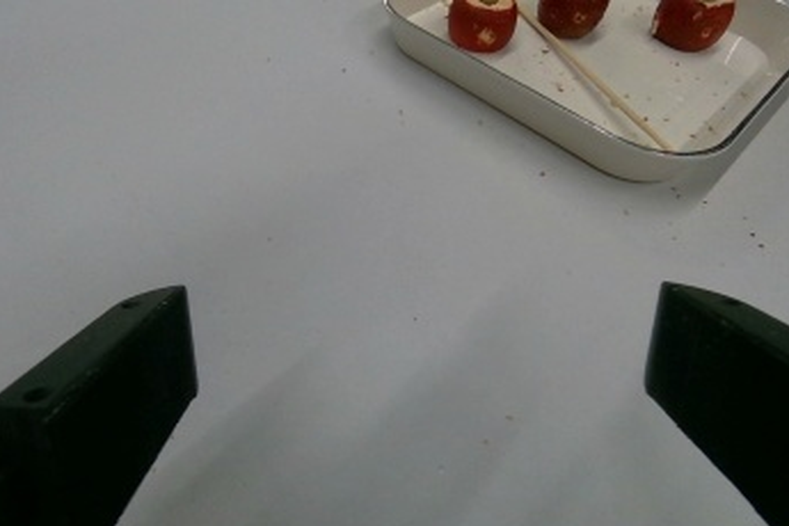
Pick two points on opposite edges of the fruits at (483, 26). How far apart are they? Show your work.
Real span ~ 2.8 cm
Edge pixels: (449, 26), (515, 26)
Span in pixels = 515 - 449 = 66 px
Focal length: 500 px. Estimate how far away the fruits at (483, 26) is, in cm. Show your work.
Distance = focal length * real span / span in pixels = 500 * 2.8 / 66 = 21.2 cm
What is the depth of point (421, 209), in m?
0.16
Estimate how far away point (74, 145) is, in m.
0.17
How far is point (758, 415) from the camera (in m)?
0.07
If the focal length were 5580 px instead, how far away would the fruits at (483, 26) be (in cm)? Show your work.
Distance = focal length * real span / span in pixels = 5580 * 2.8 / 66 = 236.7 cm
